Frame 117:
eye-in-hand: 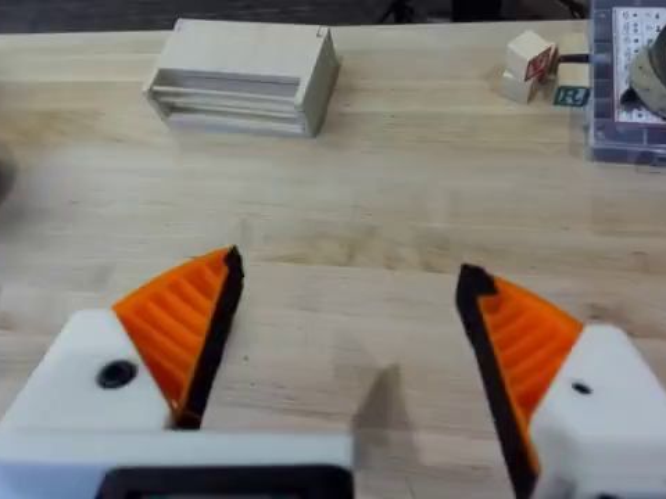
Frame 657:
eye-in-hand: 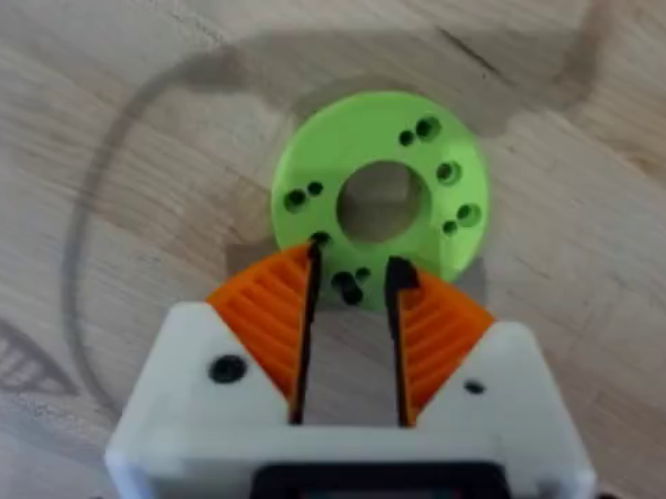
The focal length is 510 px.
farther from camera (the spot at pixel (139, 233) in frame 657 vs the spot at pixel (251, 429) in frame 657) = the spot at pixel (139, 233) in frame 657
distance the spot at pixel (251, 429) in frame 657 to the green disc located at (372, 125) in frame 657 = 11.8 centimeters
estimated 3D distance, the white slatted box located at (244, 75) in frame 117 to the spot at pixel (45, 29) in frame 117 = 213.9 centimeters
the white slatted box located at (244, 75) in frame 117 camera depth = 52.9 centimeters
